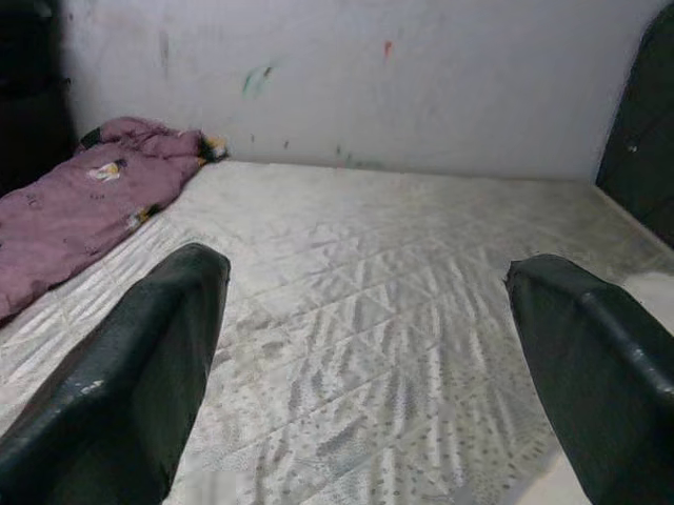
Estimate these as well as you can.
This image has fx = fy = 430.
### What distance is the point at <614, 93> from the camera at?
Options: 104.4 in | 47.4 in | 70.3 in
47.4 in

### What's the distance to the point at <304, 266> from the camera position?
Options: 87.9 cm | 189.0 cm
87.9 cm

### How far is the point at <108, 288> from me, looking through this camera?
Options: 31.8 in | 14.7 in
31.8 in

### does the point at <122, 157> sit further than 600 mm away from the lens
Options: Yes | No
Yes

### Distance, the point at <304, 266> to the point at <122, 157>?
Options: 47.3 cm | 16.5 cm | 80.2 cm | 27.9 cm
80.2 cm

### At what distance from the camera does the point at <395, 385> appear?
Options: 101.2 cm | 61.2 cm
61.2 cm

